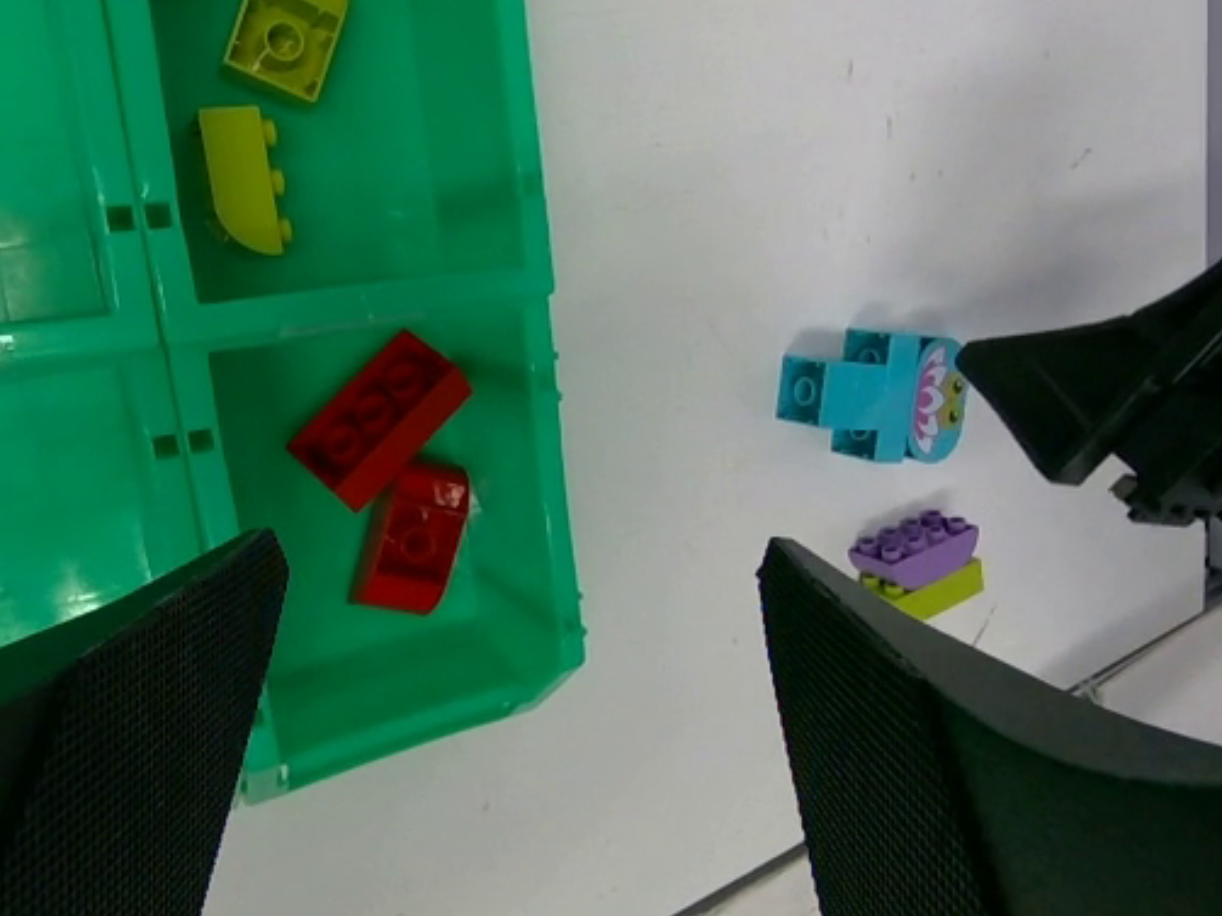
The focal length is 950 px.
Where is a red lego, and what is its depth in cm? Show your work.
Pixel: (399, 399)
Opposite edges: (322, 481), (440, 358)
Size in the image = √((440 − 322)² + (481 − 358)²) = 170 px
Actual size ≈ 6.2 cm
Distance from the camera = focal length × actual size ÷ size in the image = 950 × 6.2 ÷ 170 = 34.6 cm
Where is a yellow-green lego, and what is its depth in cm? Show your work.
Pixel: (236, 137)
Opposite edges: (233, 108), (255, 250)
Size in the image = √((255 − 233)² + (250 − 108)²) = 144 px
Actual size ≈ 4.5 cm
Distance from the camera = focal length × actual size ÷ size in the image = 950 × 4.5 ÷ 144 = 29.7 cm
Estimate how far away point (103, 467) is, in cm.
33.0
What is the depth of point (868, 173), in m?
0.468
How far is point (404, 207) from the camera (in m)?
0.361
